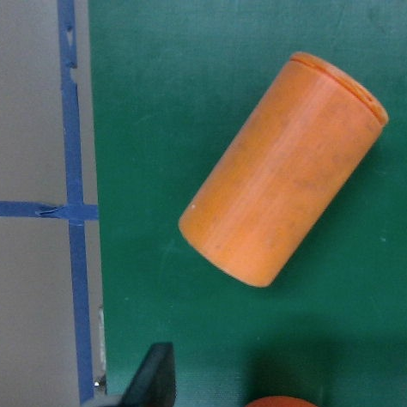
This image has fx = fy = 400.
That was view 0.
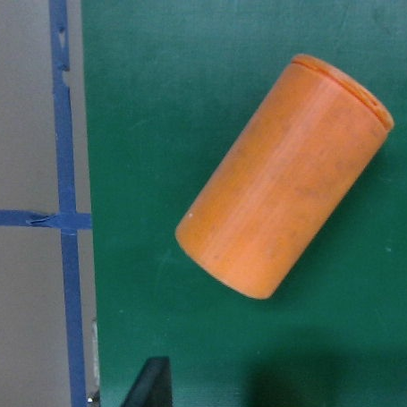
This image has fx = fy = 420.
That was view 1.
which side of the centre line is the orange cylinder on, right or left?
right
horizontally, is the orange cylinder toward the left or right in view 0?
right
